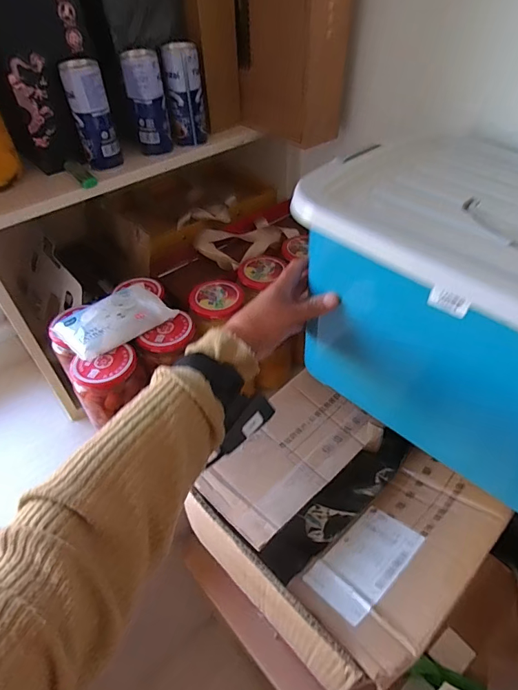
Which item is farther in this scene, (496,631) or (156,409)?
(496,631)

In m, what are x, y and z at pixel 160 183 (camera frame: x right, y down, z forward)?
(-0.216, -0.356, 0.923)

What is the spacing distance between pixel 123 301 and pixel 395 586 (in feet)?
1.594

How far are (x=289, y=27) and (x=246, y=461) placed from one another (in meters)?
0.579

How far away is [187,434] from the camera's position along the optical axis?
1.093 feet

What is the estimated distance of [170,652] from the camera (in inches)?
48.97

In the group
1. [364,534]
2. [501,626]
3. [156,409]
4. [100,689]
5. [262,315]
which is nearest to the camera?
[156,409]

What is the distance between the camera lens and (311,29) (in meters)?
0.545

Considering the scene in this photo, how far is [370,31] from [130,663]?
1568mm

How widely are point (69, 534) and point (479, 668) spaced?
711 millimetres

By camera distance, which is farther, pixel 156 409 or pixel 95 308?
pixel 95 308

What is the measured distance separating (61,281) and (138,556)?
1.819 feet

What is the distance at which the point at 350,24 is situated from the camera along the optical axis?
0.576m

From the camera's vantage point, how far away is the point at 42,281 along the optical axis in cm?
76.2

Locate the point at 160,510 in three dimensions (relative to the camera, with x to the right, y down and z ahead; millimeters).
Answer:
(-70, 118, 298)

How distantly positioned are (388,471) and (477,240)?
0.333 metres

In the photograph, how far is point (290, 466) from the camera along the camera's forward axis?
20.02 inches

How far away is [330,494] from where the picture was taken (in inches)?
23.42

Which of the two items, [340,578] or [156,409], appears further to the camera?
[340,578]

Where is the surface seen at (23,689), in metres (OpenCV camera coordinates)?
(-0.107, 0.156, 0.190)

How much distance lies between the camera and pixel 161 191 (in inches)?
36.51

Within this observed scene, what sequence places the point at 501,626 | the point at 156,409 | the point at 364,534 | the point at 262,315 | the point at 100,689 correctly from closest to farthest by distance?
the point at 156,409 < the point at 262,315 < the point at 364,534 < the point at 501,626 < the point at 100,689

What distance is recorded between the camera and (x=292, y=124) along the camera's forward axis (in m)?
0.638
